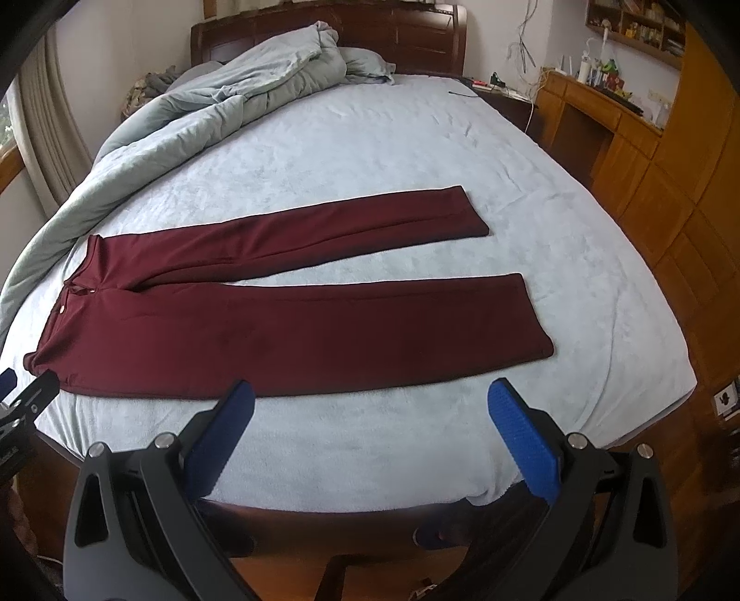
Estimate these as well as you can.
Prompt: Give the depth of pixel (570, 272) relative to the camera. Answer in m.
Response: 0.396

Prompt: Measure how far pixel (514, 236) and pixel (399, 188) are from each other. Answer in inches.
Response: 9.5

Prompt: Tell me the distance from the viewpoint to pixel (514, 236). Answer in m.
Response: 0.444

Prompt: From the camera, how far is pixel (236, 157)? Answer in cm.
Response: 66.8

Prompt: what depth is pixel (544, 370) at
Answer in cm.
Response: 30.5

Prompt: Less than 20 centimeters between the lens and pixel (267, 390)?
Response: Nope

